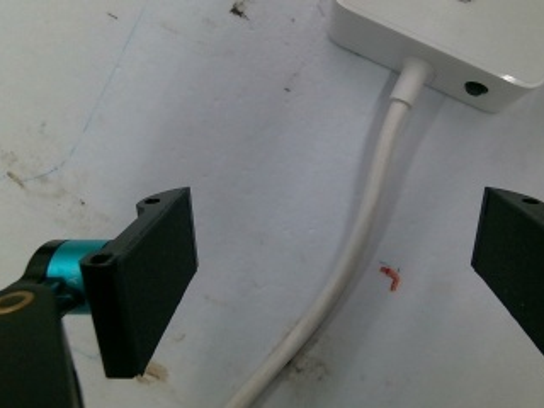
Report the depth value at the surface at column 480, row 118. A rough figure will do.

The camera is 6 inches from the surface at column 480, row 118.

Need depth of the surface at column 510, row 60 from the camera. A rough figure will do.

5 inches, roughly.

Checking: how far is the surface at column 118, row 288 from my camera right now? A rough figure will do.

Its depth is about 3 inches.

Estimate, in the real 3D scene, the distance from the surface at column 184, row 325 to the surface at column 204, row 158. A rough figure will do.

I'd say 3 inches.

What distance separates the surface at column 184, row 325 from the camera? A rough figure will do.

Its depth is about 6 inches.

